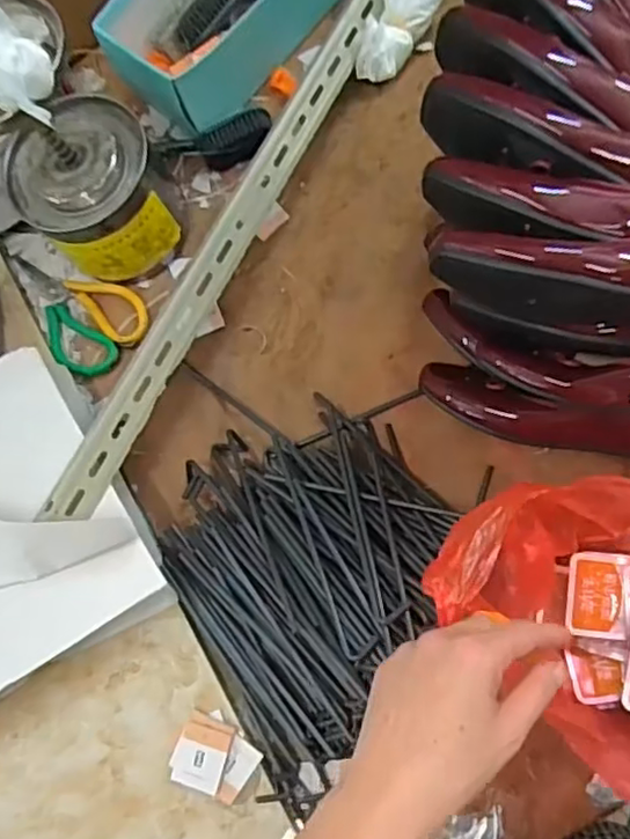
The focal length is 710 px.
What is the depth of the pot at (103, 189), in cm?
69.2
